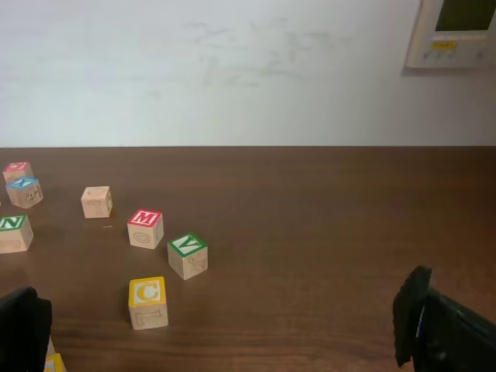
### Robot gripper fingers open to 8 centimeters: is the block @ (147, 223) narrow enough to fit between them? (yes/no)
Yes

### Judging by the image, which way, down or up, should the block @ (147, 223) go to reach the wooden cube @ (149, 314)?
Down

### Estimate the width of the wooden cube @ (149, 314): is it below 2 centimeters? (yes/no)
No

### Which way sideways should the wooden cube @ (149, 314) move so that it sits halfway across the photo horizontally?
Right

